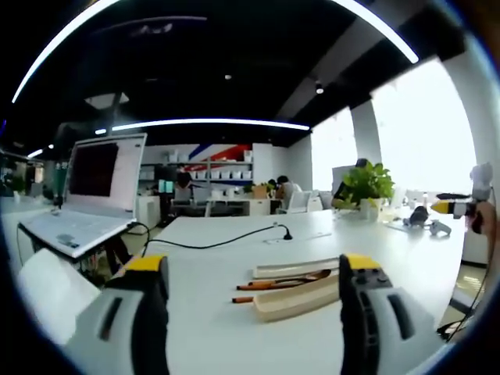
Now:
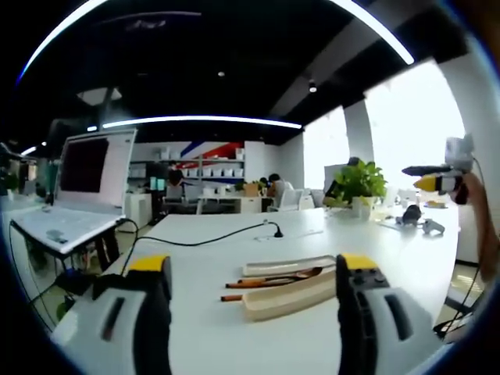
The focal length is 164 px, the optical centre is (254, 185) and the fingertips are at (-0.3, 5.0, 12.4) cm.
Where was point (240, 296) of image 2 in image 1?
[251, 297]
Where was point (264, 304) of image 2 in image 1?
[275, 305]
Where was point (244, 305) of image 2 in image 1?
[255, 306]
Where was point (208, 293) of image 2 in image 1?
[219, 295]
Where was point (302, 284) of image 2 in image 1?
[312, 286]
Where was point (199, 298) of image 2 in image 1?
[210, 299]
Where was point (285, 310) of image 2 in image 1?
[296, 311]
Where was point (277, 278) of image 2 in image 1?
[287, 280]
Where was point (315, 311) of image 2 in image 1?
[325, 312]
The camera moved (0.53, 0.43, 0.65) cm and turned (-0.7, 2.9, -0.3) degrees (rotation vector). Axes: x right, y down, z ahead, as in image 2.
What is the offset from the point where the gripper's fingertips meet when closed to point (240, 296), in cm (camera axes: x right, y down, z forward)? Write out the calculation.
Match in image 1: (251, 297)
Lens distortion: too large to triangulate
Depth by eye: about 24.0 cm
Right of the camera: about -2.5 cm
Down from the camera: about 19.5 cm
Offset = (right, down, depth) - fingertips = (-2.5, 19.5, 24.0) - (-0.3, 5.0, 12.4) = (-2.2, 14.5, 11.6) cm
Would the fingertips close on that exact spot? no
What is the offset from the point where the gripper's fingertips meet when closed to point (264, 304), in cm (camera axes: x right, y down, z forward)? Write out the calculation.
Match in image 1: (275, 305)
Lens distortion: too large to triangulate
Depth by eye: about 22.0 cm
Right of the camera: about 1.7 cm
Down from the camera: about 19.8 cm
Offset = (right, down, depth) - fingertips = (1.7, 19.8, 22.0) - (-0.3, 5.0, 12.4) = (2.0, 14.8, 9.6) cm
Would the fingertips close on that exact spot? no
